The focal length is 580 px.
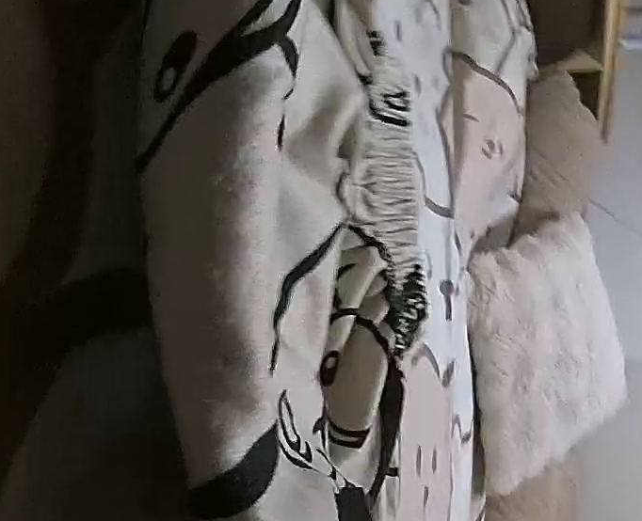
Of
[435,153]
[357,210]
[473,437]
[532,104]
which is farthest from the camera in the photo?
[532,104]

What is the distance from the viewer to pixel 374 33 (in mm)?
195

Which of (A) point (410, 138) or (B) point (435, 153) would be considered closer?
(A) point (410, 138)

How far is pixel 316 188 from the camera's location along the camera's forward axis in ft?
0.502

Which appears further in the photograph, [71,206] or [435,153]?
[435,153]

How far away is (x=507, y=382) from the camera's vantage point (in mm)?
837

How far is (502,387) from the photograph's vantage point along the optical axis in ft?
2.749

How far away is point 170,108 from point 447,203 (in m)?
0.605

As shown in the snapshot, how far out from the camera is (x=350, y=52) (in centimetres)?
18.3

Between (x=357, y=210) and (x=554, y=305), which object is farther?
(x=554, y=305)

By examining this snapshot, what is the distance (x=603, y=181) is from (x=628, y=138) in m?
0.154

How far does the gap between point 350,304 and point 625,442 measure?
1.290 m

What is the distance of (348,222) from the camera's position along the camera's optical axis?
184mm

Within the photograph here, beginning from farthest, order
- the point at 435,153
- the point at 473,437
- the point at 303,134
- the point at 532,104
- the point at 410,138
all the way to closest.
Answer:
the point at 532,104, the point at 473,437, the point at 435,153, the point at 410,138, the point at 303,134

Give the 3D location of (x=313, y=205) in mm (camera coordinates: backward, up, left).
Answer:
(-151, 14, 2)

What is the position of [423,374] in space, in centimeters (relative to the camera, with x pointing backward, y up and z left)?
(-47.0, -9.3, -8.5)

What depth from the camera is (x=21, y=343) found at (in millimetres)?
85

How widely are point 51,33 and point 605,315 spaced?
1.026 metres

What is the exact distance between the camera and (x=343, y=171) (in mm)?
170

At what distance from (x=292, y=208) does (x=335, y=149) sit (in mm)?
34

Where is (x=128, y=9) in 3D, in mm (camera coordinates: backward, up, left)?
(-118, 58, 42)

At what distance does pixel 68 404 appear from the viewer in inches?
3.62

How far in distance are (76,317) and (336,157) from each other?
9.3cm
